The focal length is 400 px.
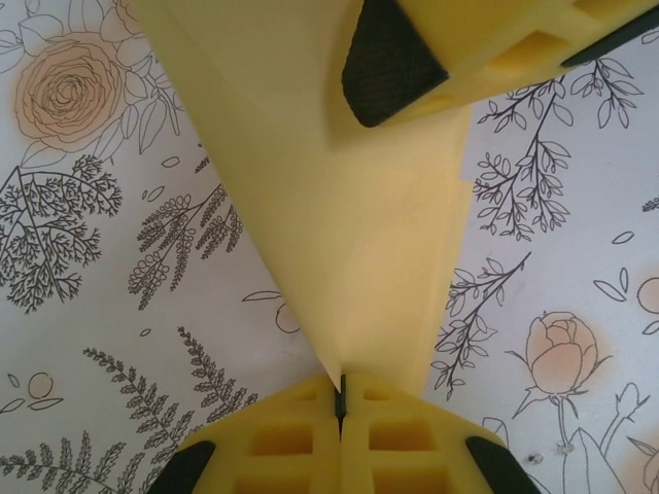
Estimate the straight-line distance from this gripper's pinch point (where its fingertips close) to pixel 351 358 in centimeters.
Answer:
0.9

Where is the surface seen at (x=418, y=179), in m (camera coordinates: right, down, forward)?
(0.022, -0.017, 0.102)

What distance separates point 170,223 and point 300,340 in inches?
1.96

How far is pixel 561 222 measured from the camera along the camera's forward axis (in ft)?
0.325

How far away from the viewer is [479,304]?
9.8 cm

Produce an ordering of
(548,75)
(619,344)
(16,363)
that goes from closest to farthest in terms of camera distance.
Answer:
(548,75), (619,344), (16,363)

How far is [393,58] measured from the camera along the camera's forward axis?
2.80 inches

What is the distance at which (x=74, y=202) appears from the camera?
0.393 feet

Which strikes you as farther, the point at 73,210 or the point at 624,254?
the point at 73,210

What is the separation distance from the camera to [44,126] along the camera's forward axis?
0.127m

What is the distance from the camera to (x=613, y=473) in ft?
0.287

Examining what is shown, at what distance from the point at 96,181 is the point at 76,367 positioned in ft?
0.178

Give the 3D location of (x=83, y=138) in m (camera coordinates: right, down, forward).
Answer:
(-0.078, -0.034, 0.124)

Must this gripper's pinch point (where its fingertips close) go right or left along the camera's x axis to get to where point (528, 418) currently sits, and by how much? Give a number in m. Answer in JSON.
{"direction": "right", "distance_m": 0.043}

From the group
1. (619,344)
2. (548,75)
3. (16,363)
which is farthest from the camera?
(16,363)

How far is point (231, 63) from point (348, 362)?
0.089 metres

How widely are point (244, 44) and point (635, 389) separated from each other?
0.439ft

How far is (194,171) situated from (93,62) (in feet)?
0.181

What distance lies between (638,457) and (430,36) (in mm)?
98

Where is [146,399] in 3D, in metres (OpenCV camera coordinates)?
(-0.049, 0.040, 0.105)

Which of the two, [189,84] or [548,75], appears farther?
[189,84]

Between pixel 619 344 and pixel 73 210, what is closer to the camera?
pixel 619 344

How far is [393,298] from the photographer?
9.8 centimetres

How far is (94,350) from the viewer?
0.110 meters

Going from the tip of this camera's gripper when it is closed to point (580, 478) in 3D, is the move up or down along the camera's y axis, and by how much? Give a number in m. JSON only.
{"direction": "down", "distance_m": 0.017}

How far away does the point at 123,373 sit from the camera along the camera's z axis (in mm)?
108

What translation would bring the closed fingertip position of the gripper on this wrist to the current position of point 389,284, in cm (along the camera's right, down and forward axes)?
(1.2, -2.5, 0.5)
